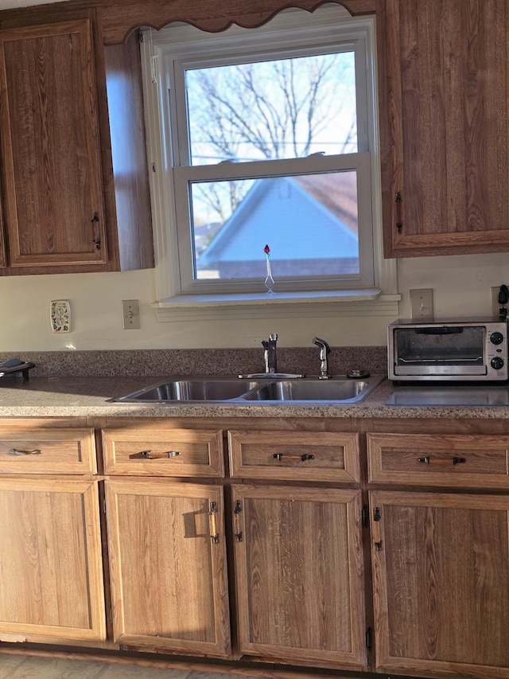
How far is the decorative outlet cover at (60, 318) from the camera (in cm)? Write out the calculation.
Opposite edges: (60, 299), (61, 333)
True size ~ 14.1 cm
Size in the image = sqrt((61 - 60)**2 + (333 - 299)**2) = 34 px
Focal length ~ 810 px
Depth = focal length * true size / size in the image = 810 * 14.1 / 34 = 335.9 cm
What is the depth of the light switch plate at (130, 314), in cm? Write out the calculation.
Opposite edges: (130, 299), (132, 329)
True size ~ 12.2 cm
Size in the image = sqrt((132 - 130)**2 + (329 - 299)**2) = 30 px
Depth = focal length * true size / size in the image = 810 * 12.2 / 30 = 329.4 cm
